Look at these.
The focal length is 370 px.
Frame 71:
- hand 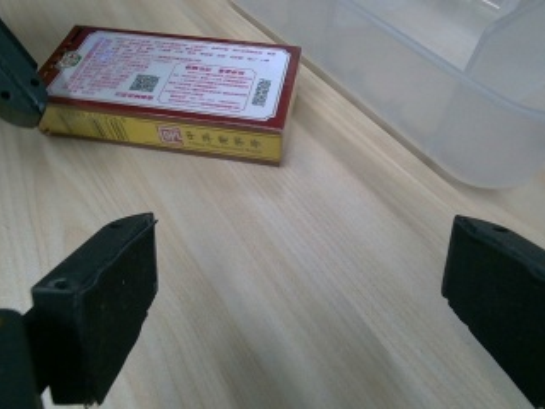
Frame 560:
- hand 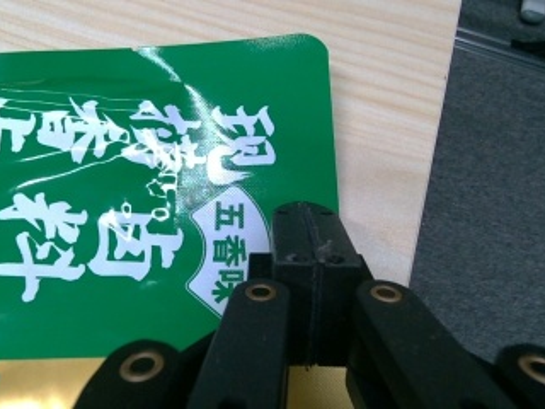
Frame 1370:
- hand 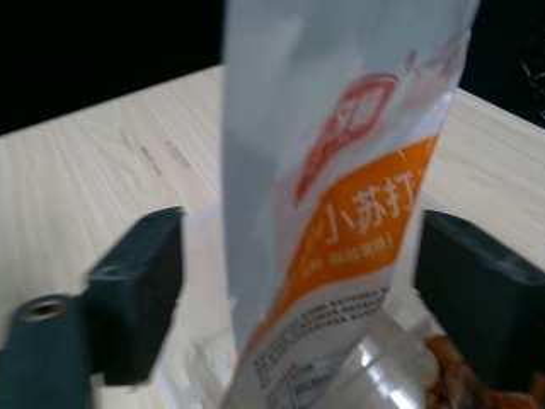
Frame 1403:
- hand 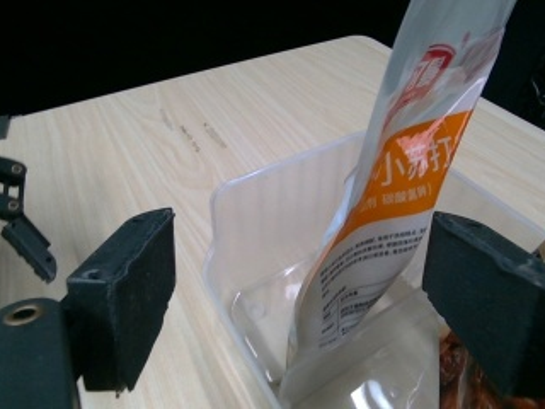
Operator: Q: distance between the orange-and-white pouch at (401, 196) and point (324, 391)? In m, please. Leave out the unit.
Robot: 0.127
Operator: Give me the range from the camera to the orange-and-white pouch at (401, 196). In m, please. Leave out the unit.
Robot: 0.154
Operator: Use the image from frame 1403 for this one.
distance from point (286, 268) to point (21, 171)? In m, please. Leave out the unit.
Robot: 0.183
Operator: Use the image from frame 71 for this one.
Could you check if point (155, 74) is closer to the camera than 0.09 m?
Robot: no
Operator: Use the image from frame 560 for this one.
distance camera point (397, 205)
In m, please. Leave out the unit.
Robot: 0.129
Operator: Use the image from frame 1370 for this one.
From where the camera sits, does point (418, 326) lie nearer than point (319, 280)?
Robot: no
